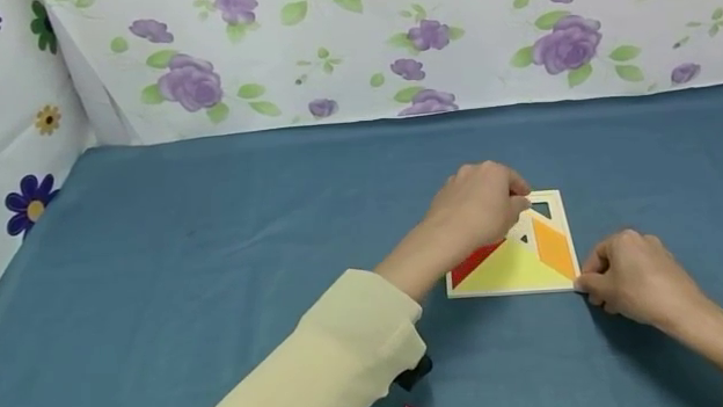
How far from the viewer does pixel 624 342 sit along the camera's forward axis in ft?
1.65

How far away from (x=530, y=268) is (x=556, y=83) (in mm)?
272

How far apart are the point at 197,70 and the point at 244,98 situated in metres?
0.06

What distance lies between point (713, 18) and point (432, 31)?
32.4cm

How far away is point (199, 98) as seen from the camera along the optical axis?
2.296 ft

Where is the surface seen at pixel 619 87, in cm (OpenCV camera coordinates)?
(32.2, -15.9, 66.8)

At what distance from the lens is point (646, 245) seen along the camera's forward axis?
46.1 cm

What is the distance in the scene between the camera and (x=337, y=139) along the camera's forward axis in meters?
0.74

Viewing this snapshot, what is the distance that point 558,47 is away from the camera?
633 mm

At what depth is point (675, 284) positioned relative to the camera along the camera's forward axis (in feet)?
1.38

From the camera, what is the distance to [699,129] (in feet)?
2.13

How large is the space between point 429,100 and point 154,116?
0.34m

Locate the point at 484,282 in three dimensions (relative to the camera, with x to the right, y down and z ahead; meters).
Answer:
(0.119, 0.083, 0.553)

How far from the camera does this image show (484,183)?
0.47m

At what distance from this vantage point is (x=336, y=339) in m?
0.39

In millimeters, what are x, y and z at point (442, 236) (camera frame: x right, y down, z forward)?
(61, 27, 428)

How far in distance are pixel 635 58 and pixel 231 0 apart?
1.542ft

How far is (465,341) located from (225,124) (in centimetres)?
41.7
